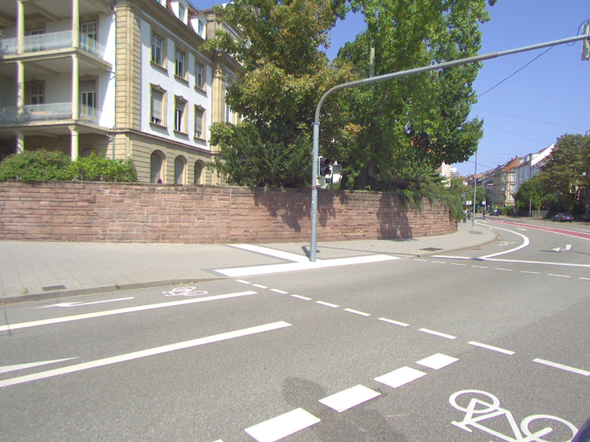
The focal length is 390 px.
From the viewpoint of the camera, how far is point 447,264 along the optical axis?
11887mm

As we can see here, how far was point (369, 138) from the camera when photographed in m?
18.8

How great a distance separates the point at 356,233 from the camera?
18.9m

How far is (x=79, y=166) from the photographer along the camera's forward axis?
50.6 ft

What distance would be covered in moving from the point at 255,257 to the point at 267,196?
4.66 meters

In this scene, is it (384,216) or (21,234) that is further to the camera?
(384,216)

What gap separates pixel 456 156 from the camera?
33.4m

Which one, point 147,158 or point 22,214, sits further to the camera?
point 147,158

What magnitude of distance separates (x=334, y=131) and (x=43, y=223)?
11635 millimetres

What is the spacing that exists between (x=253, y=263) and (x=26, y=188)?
9.55m

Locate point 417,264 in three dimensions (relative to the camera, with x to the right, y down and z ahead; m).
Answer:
(3.76, 1.26, 11.96)

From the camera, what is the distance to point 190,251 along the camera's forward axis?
13.1 metres

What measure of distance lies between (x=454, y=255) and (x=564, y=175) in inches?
2744

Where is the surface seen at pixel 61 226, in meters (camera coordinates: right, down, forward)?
(-8.70, 0.19, 14.64)

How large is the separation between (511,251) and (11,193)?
771 inches

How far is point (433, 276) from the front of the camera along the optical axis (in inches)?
376

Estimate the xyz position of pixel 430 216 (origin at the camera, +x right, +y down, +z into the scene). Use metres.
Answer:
(7.98, -0.29, 23.01)

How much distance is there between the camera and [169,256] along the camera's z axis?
464 inches

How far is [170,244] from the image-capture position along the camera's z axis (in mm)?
14751

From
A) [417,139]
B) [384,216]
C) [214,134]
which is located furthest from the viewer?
[417,139]

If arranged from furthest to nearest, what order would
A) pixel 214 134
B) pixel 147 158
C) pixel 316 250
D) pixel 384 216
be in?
pixel 147 158, pixel 384 216, pixel 214 134, pixel 316 250

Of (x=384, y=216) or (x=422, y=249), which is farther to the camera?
(x=384, y=216)

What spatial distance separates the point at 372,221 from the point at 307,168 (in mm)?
5386
